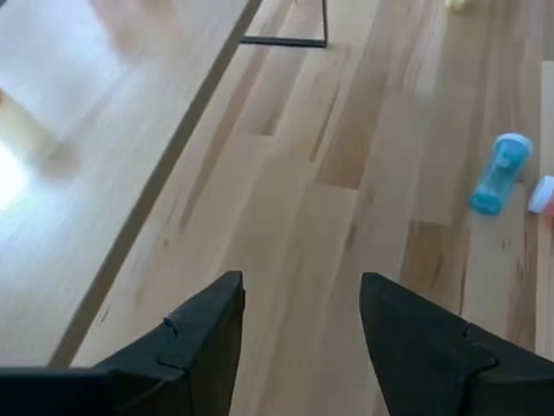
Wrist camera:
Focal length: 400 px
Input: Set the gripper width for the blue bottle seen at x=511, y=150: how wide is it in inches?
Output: 0.9
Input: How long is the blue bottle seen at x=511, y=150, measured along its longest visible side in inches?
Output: 2.6
